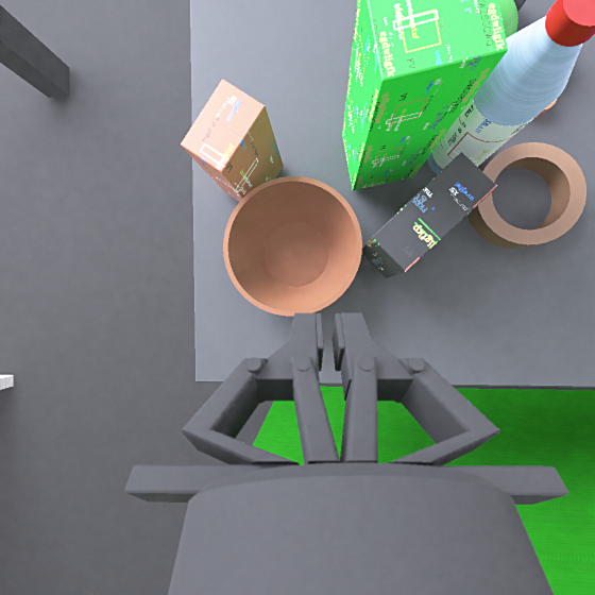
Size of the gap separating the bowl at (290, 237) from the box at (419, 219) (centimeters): 0.5
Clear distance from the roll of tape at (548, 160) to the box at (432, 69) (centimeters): 6.2
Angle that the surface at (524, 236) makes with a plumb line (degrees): 90
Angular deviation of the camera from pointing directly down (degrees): 5
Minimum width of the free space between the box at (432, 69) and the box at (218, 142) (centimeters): 7.5
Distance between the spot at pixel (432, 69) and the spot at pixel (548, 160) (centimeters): 22.3
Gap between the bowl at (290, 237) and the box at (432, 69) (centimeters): 3.0
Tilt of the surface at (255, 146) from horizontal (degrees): 90
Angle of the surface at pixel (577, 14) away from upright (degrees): 90
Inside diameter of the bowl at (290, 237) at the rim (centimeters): 13.0
